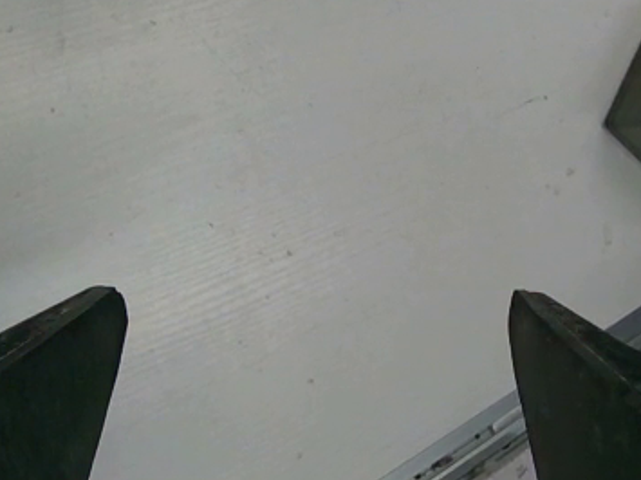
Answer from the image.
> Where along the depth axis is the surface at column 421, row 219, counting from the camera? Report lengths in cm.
37.7 centimetres.
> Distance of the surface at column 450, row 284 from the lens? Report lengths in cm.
38.9 centimetres.
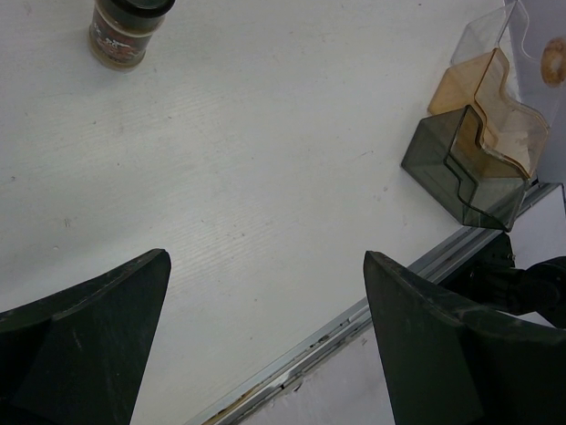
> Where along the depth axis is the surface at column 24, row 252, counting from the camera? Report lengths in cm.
25.0 centimetres.
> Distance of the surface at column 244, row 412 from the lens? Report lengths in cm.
34.6 centimetres.
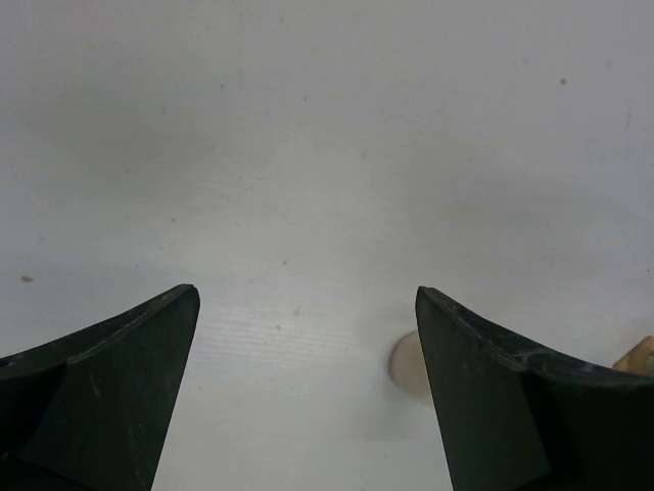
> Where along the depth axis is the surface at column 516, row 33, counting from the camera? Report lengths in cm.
40.1 centimetres.
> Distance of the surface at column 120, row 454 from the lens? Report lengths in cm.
9.5 centimetres.
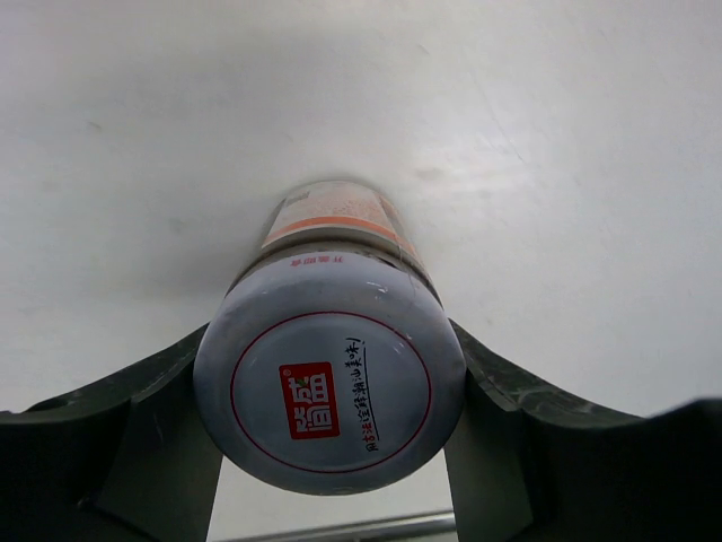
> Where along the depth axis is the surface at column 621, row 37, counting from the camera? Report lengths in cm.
15.6 centimetres.
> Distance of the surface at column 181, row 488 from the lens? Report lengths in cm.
9.5 centimetres.
